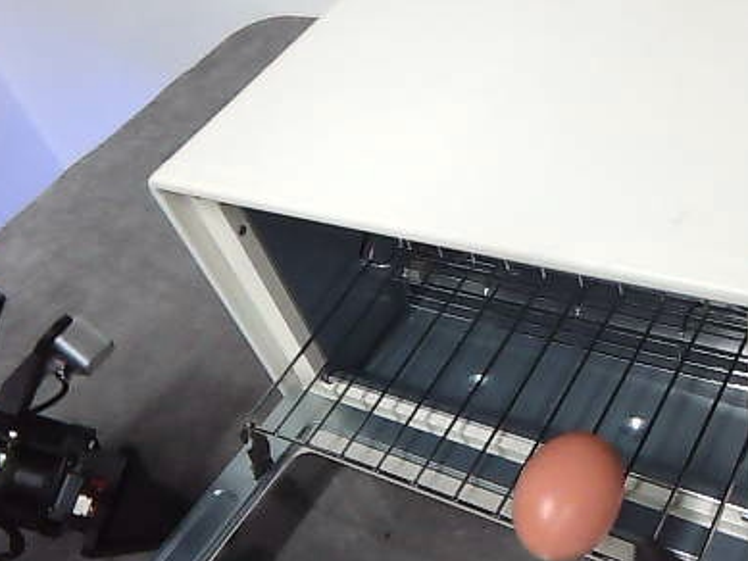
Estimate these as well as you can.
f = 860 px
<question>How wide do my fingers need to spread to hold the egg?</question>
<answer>roughly 4.5 centimetres</answer>
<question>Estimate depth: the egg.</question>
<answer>About 36.4 centimetres from the camera.</answer>
